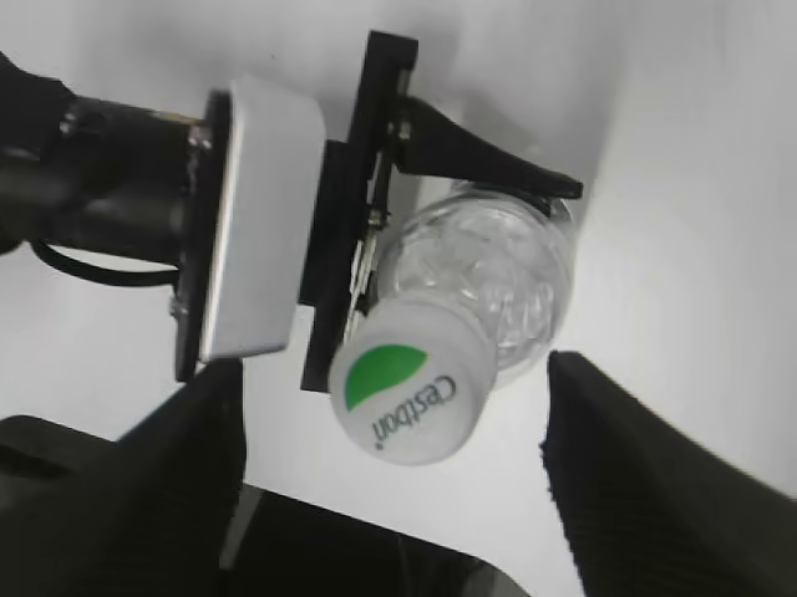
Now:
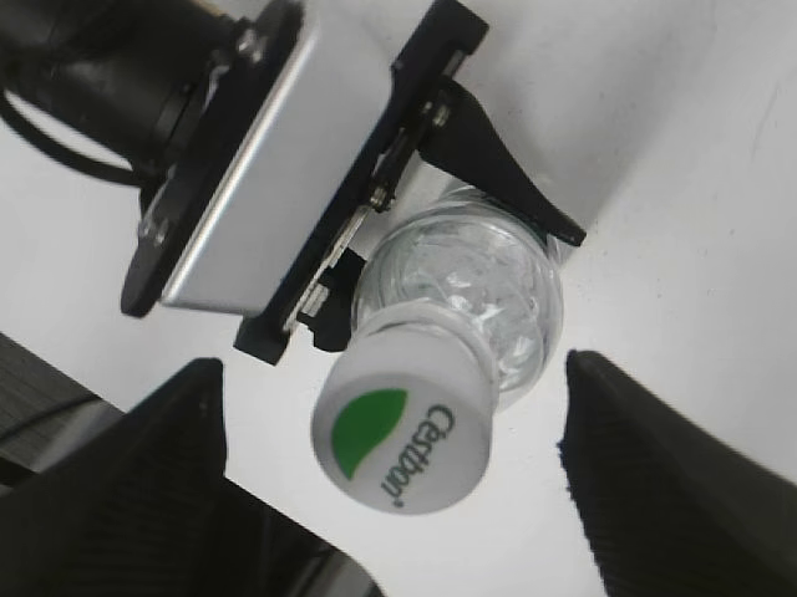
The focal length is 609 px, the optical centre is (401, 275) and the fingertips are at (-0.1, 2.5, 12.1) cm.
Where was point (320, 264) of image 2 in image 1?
[351, 293]
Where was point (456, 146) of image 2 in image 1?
[427, 151]
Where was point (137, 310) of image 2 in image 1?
[185, 375]
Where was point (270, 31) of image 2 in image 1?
[211, 121]
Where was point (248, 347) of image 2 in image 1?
[311, 386]
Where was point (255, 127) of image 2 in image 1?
[224, 198]
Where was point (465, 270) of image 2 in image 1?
[458, 254]
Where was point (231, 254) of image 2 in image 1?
[244, 303]
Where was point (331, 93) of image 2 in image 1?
[278, 144]
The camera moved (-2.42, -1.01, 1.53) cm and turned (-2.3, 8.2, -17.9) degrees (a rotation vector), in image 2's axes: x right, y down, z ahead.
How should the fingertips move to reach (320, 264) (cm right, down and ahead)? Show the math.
Same point in image 1: (351, 293)
Lens distortion: small
Without the rotation = (351, 293) rotated by (2.3, -8.2, 17.9) degrees = (264, 239)
Shift in x = 264 - 320 = -56 px
Pixels from centre = 264 - 401 = -137 px
Depth = (focal length * move right - pixels from centre * move ahead) / shift = (609 * (-2.42) - (-137) * 1.53) / (-56) = (-1473.78 - (-209.61)) / (-56) = -1264.17 / (-56) = 22.6 cm
Right of the camera = (x - centre x) * depth / focal length = (320 - 401) * 22.6 / 609 = -3.0 cm
Down from the camera = (y - centre y) * depth / focal length = (264 - 275) * 22.6 / 609 = -0.4 cm
Offset = (right, down, depth) - fingertips = (-3.0, -0.4, 22.6) - (-0.1, 2.5, 12.1) = (-2.9, -2.9, 10.5) cm
If I closed now, would that point be between the fingertips? no
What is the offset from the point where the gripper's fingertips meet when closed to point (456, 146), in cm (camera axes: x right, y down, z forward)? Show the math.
Same point in image 1: (427, 151)
Lens distortion: small
Without the rotation = (427, 151) rotated by (2.3, -8.2, 17.9) degrees = (382, 126)
Shift in x = 382 - 456 = -74 px
Pixels from centre = 382 - 401 = -19 px
Depth = (focal length * move right - pixels from centre * move ahead) / shift = (609 * (-2.42) - (-19) * 1.53) / (-74) = (-1473.78 - (-29.07)) / (-74) = -1444.71 / (-74) = 19.5 cm
Right of the camera = (x - centre x) * depth / focal length = (456 - 401) * 19.5 / 609 = 1.8 cm
Down from the camera = (y - centre y) * depth / focal length = (146 - 275) * 19.5 / 609 = -4.1 cm
Offset = (right, down, depth) - fingertips = (1.8, -4.1, 19.5) - (-0.1, 2.5, 12.1) = (1.9, -6.6, 7.4) cm
If I closed now, would that point be between the fingertips? no
